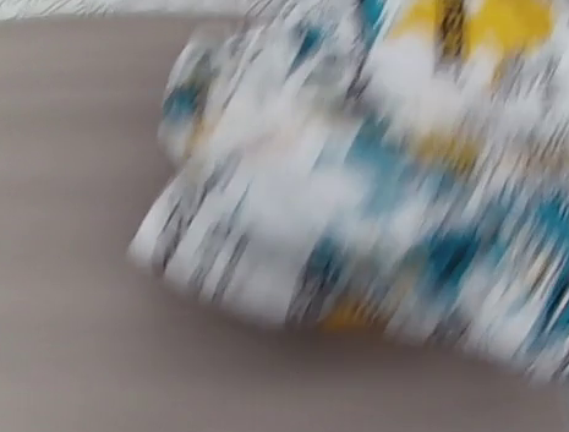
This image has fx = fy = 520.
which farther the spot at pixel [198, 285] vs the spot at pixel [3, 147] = The spot at pixel [3, 147]
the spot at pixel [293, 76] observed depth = 260mm
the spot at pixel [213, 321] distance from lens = 265mm
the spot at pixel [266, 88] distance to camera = 252mm
